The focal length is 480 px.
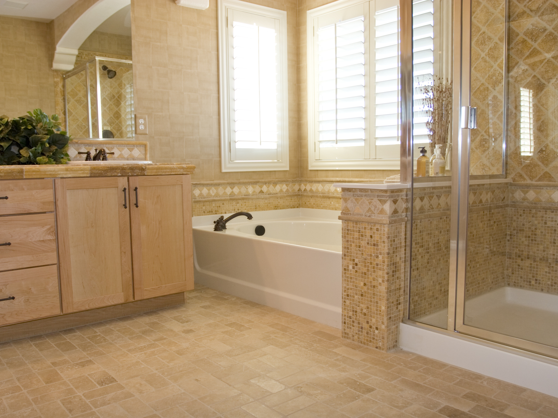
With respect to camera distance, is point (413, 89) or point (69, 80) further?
point (69, 80)

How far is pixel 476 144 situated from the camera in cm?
198

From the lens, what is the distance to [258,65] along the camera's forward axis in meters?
3.90

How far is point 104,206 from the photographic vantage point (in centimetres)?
256

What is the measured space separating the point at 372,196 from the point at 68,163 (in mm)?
1718

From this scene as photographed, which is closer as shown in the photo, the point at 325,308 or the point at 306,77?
the point at 325,308

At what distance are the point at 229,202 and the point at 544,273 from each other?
7.83 ft

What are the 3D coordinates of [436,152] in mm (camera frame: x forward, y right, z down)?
(2105, 692, -248)

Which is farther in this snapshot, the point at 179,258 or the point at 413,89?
the point at 179,258

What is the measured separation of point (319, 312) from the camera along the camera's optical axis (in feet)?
8.55

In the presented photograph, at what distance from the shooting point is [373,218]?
2164mm

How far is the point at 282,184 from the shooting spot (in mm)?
4129

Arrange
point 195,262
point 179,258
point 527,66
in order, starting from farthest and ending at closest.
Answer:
point 195,262
point 179,258
point 527,66

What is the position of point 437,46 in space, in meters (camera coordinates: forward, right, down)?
(2.06, 0.68, -0.70)

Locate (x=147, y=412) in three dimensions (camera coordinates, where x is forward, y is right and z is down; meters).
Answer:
(1.68, -0.46, 0.71)

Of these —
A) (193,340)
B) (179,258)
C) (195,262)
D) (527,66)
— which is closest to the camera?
(527,66)

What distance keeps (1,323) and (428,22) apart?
239 centimetres

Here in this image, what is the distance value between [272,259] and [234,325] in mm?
499

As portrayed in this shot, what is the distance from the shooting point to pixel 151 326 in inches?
102

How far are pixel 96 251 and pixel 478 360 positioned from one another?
1.91 meters

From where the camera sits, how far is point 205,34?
3630mm

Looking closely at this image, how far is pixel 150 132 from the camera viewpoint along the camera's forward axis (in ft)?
11.1

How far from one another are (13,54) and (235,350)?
209cm
